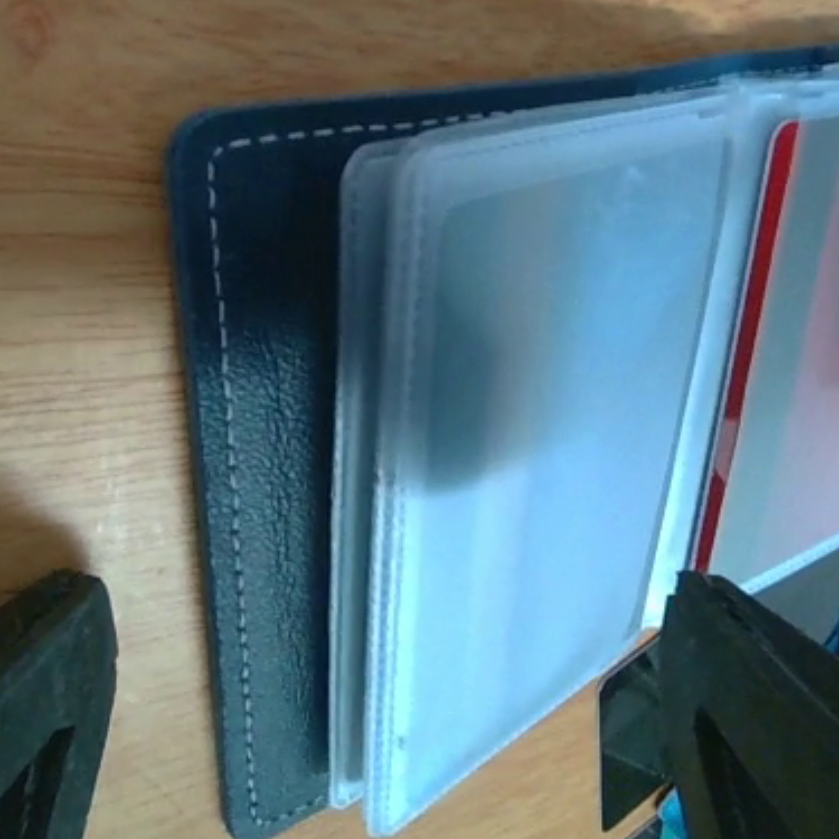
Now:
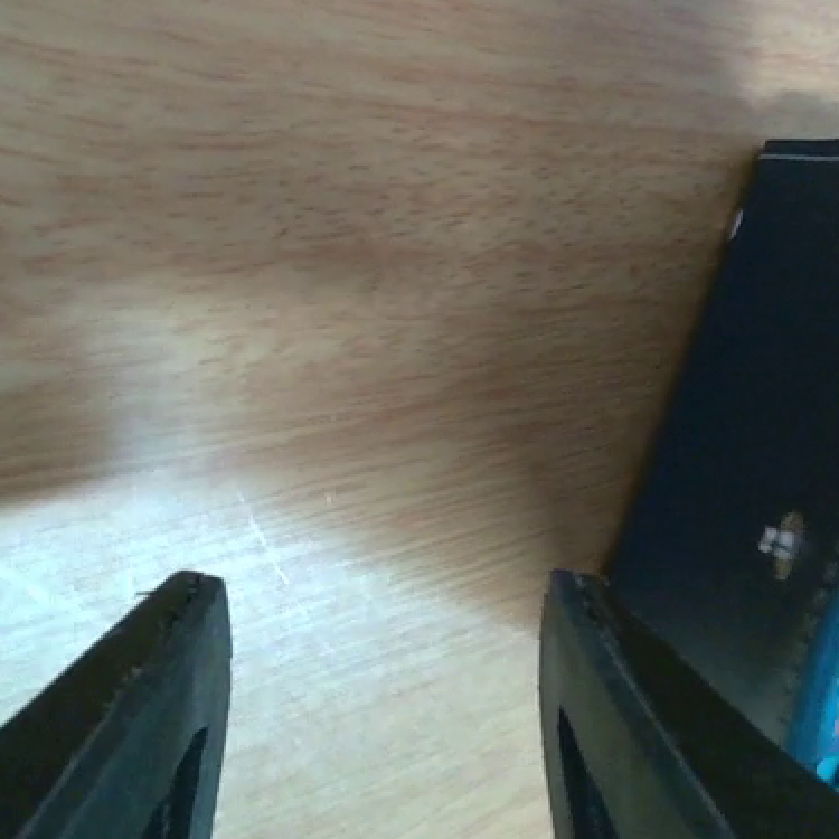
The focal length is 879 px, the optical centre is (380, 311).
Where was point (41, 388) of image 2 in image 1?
[217, 81]
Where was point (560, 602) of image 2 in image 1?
on the gripper
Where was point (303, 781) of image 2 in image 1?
hidden
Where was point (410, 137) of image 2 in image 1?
out of view
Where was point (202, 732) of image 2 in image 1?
on the gripper
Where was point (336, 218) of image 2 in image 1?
out of view
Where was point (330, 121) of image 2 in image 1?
out of view
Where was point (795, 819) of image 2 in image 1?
on the gripper
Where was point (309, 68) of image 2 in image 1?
out of view
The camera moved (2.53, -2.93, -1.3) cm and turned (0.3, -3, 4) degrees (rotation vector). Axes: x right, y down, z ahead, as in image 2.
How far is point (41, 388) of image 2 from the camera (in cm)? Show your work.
Match in image 1: (217, 81)
Lens distortion: small
With the camera's turn undone = (217, 81) rotated by (-0.3, 3, -4) degrees = (249, 98)
Disparity in y = 98 - 388 = -290 px
Pixels from centre = 98 - 311 = -213 px
Depth = (focal length · move down - pixels from centre · move ahead) / disparity = (879 · (-2.93) - (-213) · (-1.3)) / (-290) = (-2575.47 - 276.9) / (-290) = -2852.37 / (-290) = 9.8 cm
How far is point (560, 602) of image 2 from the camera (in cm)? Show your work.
Match in image 1: it moves with the camera, so can't triangulate
Depth ≈ 8.9 cm
